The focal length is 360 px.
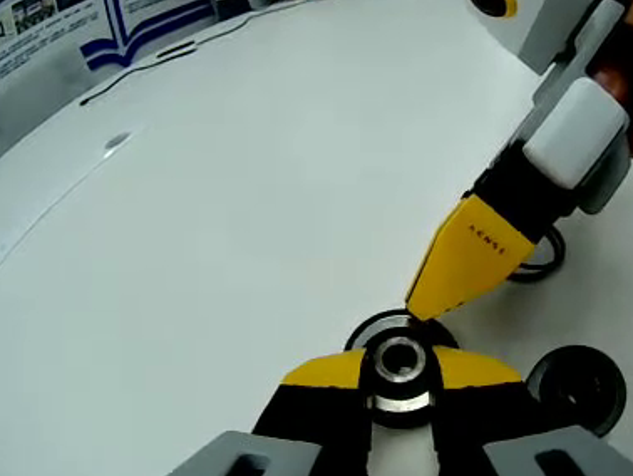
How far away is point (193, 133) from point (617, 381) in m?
0.409

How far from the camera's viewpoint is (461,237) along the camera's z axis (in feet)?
0.341

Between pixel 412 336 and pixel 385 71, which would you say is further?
pixel 385 71

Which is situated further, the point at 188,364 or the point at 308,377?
the point at 188,364

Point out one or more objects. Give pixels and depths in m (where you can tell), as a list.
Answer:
- black rubber ring [362,334]
- small metal wheel [399,362]: 0.129 m

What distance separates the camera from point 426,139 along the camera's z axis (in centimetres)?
26.3

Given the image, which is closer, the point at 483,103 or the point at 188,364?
the point at 188,364

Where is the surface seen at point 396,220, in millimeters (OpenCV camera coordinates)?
(47, -10, 209)

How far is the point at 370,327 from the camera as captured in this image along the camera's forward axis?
0.144 meters

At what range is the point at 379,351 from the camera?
0.130m

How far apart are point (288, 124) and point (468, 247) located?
0.264 metres

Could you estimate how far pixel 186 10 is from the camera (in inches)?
81.22

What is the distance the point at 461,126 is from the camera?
269mm

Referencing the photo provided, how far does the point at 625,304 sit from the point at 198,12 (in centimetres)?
282.6

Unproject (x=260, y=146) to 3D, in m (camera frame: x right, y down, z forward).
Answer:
(-0.052, -0.080, 0.310)

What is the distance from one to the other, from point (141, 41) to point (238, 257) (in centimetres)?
239.7

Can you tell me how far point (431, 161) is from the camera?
0.243 metres

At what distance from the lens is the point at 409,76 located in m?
0.366
